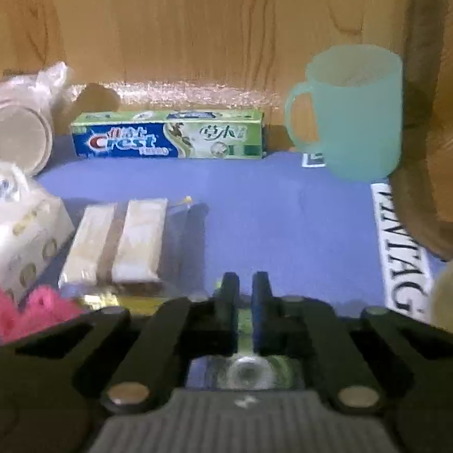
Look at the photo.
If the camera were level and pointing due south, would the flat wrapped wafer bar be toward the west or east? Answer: east
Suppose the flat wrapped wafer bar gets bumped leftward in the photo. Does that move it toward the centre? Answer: no
